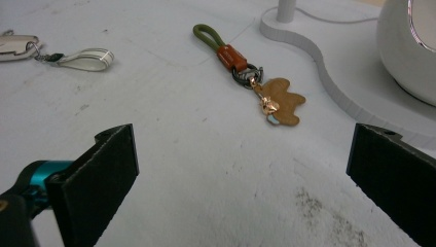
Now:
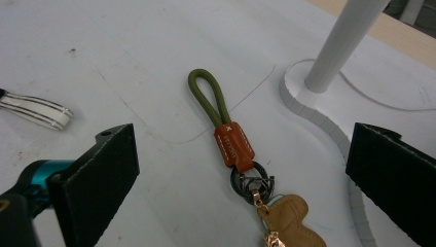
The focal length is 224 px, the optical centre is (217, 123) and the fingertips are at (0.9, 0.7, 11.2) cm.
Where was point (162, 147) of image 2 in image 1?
[180, 69]
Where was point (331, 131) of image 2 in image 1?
[300, 43]
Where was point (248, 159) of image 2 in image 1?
[243, 61]
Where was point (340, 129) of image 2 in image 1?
[305, 37]
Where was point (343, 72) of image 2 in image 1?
[300, 7]
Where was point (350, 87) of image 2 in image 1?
[309, 17]
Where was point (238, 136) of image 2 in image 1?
[233, 50]
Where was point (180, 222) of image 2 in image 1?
[200, 105]
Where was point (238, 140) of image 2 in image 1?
[234, 53]
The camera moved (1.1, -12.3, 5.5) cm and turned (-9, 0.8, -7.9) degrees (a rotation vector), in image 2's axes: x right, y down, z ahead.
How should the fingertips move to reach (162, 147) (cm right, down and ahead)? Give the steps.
Match in image 1: (180, 69)
Lens distortion: small
Without the rotation = (180, 69) rotated by (9, -0.8, 7.9) degrees = (185, 25)
Parallax in y = 25 − 147 = -122 px
Pixels from centre = 25 − 123 = -98 px
Depth = (focal length × move down − pixels from centre × move ahead) / parallax = (224 × (-12.3) − (-98) × 5.5) / (-122) = (-2755.2 − (-539)) / (-122) = -2216.2 / (-122) = 18.2 cm
Right of the camera = (x − centre x) × depth / focal length = (162 − 217) × 18.2 / 224 = -4.5 cm
Down from the camera = (y − centre y) × depth / focal length = (147 − 123) × 18.2 / 224 = 1.9 cm
From the fingertips = (right, down, depth) − fingertips = (-4.5, 1.9, 18.2) − (0.9, 0.7, 11.2) = (-5.4, 1.2, 7.0) cm
Is that point where the fingertips would close? no
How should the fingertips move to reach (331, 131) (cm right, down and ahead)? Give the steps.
Match in image 1: (300, 43)
Lens distortion: small
Without the rotation = (300, 43) rotated by (9, -0.8, 7.9) degrees = (315, 15)
Parallax in y = 15 − 131 = -116 px
Pixels from centre = 15 − 123 = -108 px
Depth = (focal length × move down − pixels from centre × move ahead) / parallax = (224 × (-12.3) − (-108) × 5.5) / (-116) = (-2755.2 − (-594)) / (-116) = -2161.2 / (-116) = 18.6 cm
Right of the camera = (x − centre x) × depth / focal length = (331 − 217) × 18.6 / 224 = 9.5 cm
Down from the camera = (y − centre y) × depth / focal length = (131 − 123) × 18.6 / 224 = 0.7 cm
From the fingertips = (right, down, depth) − fingertips = (9.5, 0.7, 18.6) − (0.9, 0.7, 11.2) = (8.6, 0.0, 7.4) cm
Is that point where the fingertips would close? no
